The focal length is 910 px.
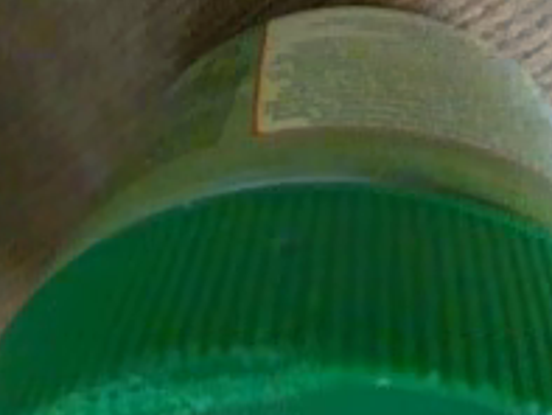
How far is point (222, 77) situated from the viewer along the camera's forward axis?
4.40 inches

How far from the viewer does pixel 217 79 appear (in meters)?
0.112

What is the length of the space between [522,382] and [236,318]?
0.019 metres

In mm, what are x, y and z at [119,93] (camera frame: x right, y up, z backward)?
(-23, 17, -135)

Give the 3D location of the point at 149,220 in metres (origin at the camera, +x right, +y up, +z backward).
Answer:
(-0.010, -0.001, -0.077)

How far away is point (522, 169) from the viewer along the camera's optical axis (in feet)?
0.282

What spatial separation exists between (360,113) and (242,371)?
0.039 m

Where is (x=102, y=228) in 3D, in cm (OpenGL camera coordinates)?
(-1.5, -0.2, -8.1)

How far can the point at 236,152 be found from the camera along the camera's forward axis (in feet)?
0.273

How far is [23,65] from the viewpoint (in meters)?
0.135

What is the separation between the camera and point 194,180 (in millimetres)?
81

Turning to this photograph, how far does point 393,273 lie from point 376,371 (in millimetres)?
10

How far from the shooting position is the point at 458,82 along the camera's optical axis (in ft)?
0.337

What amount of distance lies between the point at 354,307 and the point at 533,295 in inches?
0.57

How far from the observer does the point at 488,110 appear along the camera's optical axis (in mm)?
97

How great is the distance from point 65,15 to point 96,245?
6.3cm

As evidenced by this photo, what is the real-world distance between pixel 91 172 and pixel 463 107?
67 millimetres

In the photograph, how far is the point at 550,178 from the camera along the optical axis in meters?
0.089
